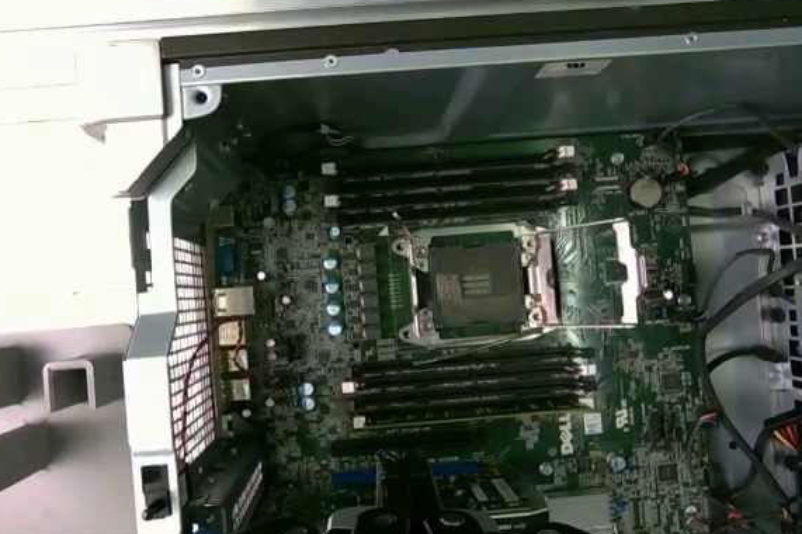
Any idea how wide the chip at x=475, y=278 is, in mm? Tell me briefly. The true width of the chip at x=475, y=278 is 58 millimetres.
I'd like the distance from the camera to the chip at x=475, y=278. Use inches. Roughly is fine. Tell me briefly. The camera sees the chip at x=475, y=278 at a depth of 14 inches.
